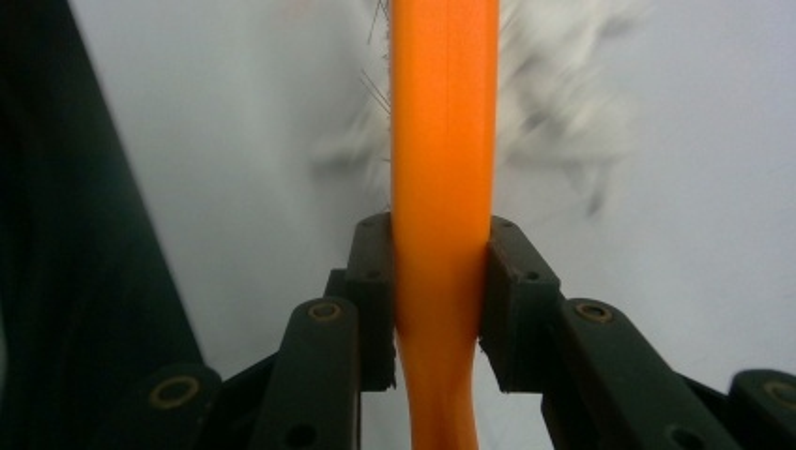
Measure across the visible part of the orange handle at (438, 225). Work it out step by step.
True span ≈ 2.1 cm
Edge pixels: (393, 225), (489, 225)
Span in the image = 489 − 393 = 96 px
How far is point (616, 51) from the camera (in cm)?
21.4
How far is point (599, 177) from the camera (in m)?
0.207
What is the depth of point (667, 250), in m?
0.204
